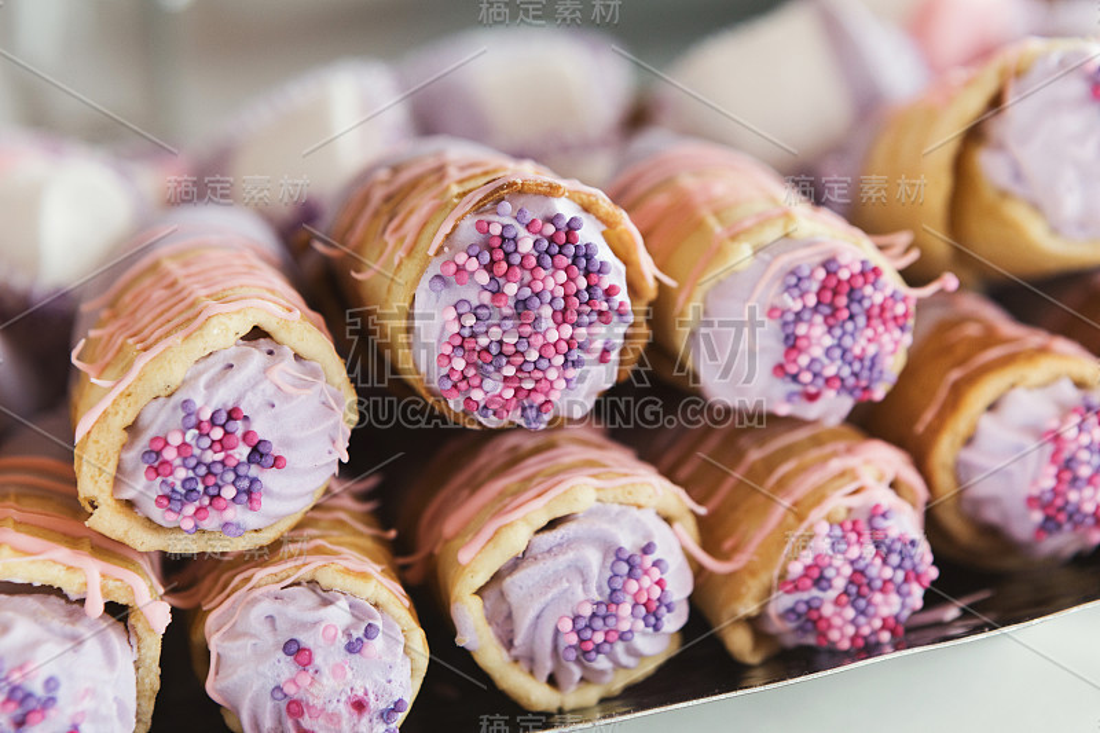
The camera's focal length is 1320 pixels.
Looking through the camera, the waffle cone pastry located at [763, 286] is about 22.3 cm away.
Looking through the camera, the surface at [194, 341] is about 19.7 cm away.
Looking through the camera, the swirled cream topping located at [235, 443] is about 19.8 cm away.
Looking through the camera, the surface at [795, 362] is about 22.4 cm away.
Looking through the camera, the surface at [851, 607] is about 23.1 cm away.
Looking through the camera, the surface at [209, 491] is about 19.9 cm away.
